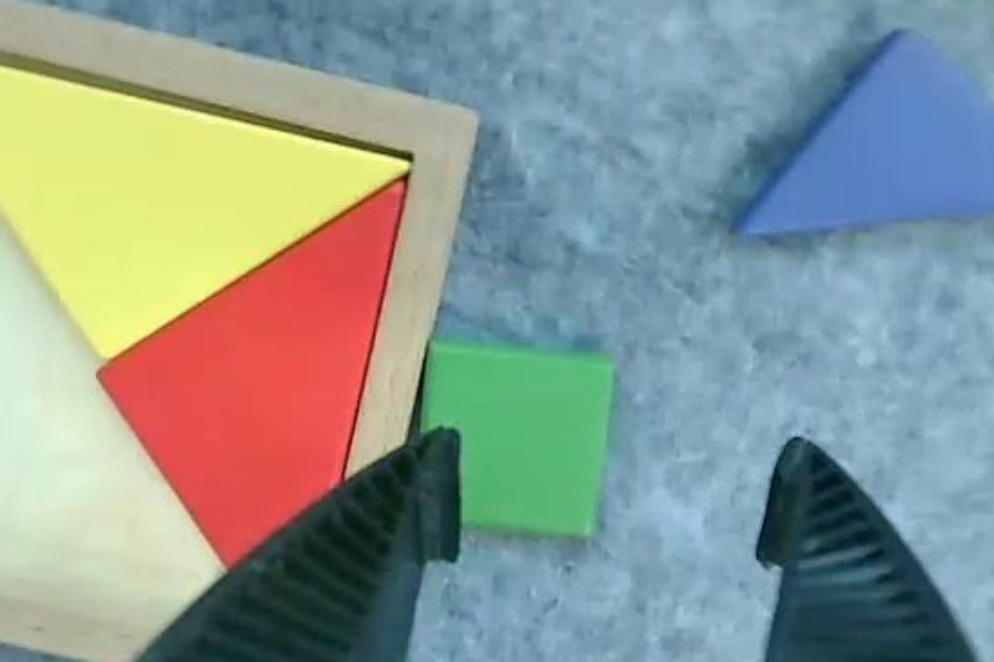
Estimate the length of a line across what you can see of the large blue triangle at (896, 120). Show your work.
Physical size ≈ 3.2 cm
Edge pixels: (888, 39), (906, 218)
Size in the image = √((906 - 888)² + (218 - 39)²) = 180 px
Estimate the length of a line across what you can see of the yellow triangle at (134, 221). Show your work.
Physical size ≈ 4.7 cm
Edge pixels: (103, 354), (162, 103)
Size in the image = √((162 - 103)² + (354 - 103)²) = 258 px
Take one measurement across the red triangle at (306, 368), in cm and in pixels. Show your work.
Physical size ≈ 3.5 cm
Edge pixels: (247, 275), (350, 435)
Size in the image = √((350 - 247)² + (435 - 275)²) = 190 px
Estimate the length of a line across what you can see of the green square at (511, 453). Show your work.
Physical size ≈ 3.4 cm
Edge pixels: (505, 527), (520, 349)
Size in the image = √((520 - 505)² + (527 - 349)²) = 179 px
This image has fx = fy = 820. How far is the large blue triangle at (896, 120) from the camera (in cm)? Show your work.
Distance from the camera = focal length × physical size / size in the image = 820 × 3.2 / 180 = 14.6 cm
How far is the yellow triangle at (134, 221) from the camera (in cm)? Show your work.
Distance from the camera = focal length × physical size / size in the image = 820 × 4.7 / 258 = 14.9 cm
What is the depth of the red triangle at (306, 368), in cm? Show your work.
Distance from the camera = focal length × physical size / size in the image = 820 × 3.5 / 190 = 15.1 cm
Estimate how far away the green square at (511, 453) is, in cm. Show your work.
Distance from the camera = focal length × physical size / size in the image = 820 × 3.4 / 179 = 15.6 cm
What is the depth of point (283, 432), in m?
0.15
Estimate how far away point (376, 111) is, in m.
0.15
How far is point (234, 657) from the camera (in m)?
0.08
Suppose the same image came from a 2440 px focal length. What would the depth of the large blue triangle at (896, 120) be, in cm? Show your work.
Distance from the camera = focal length × physical size / size in the image = 2440 × 3.2 / 180 = 43.4 cm
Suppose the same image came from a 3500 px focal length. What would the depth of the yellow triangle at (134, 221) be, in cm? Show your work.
Distance from the camera = focal length × physical size / size in the image = 3500 × 4.7 / 258 = 63.8 cm
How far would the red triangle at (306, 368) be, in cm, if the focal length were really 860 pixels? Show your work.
Distance from the camera = focal length × physical size / size in the image = 860 × 3.5 / 190 = 15.8 cm
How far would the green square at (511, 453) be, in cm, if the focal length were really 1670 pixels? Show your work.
Distance from the camera = focal length × physical size / size in the image = 1670 × 3.4 / 179 = 31.7 cm
